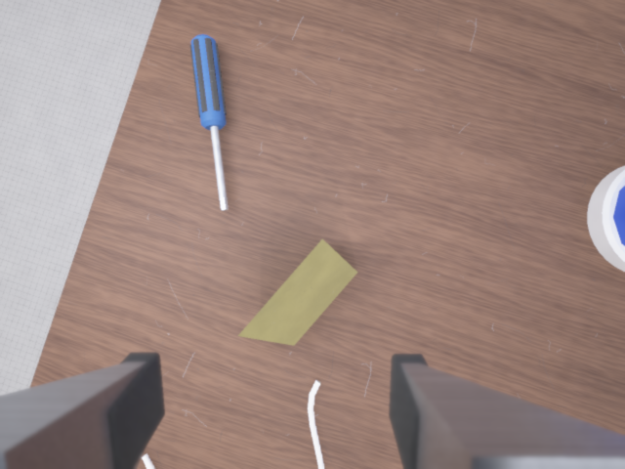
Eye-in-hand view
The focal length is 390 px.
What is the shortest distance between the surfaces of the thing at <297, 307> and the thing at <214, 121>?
2.9 in

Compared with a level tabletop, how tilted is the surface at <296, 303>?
66 degrees

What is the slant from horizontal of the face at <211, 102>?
9 degrees

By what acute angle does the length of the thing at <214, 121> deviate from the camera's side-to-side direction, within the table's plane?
82 degrees

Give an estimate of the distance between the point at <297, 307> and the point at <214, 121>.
6.2 in

